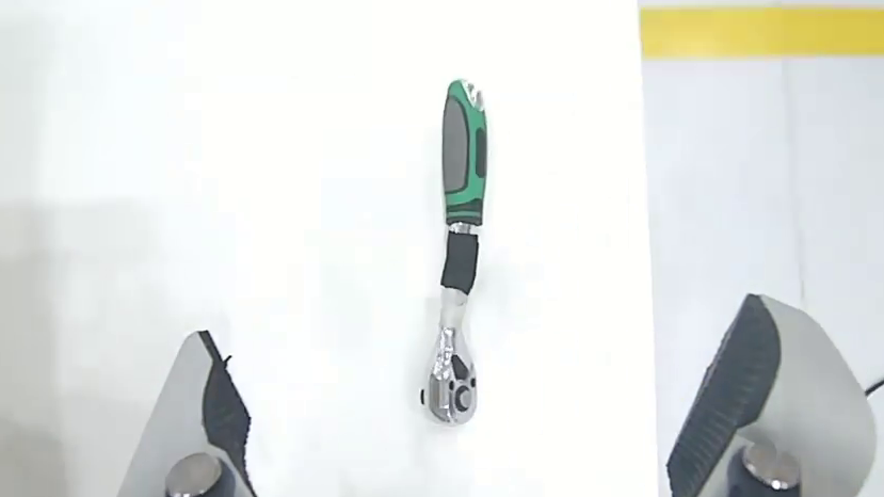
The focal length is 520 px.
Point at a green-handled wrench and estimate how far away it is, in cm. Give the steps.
Location: (449, 396)
Edge pixels: (448, 423), (462, 80)
Apparent span = √((462 - 448)² + (423 - 80)²) = 343 px
Actual span ≈ 19.4 cm
Depth = focal length × actual span / apparent span = 520 × 19.4 / 343 = 29.4 cm
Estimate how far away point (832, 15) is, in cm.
98.2
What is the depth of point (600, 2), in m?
0.324
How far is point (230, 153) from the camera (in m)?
0.307
